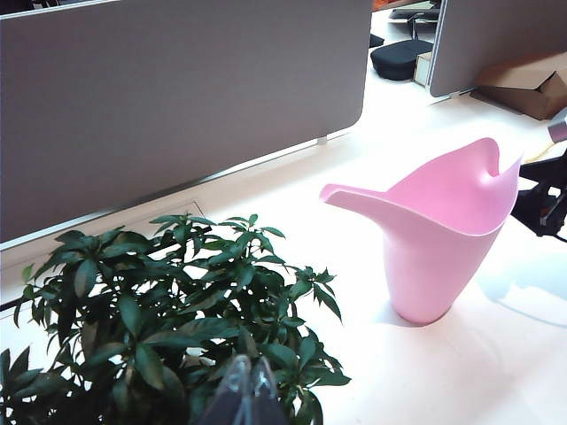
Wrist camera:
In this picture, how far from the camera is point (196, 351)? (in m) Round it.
Its depth is about 0.24 m.
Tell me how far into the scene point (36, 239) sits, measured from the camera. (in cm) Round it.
Depth: 71 cm.
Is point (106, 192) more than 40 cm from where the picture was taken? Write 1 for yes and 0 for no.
1
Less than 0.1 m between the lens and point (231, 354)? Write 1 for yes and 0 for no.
0
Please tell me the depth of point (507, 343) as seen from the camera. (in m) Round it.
Approximately 0.52 m.
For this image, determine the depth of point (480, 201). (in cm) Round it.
I'd say 49 cm.
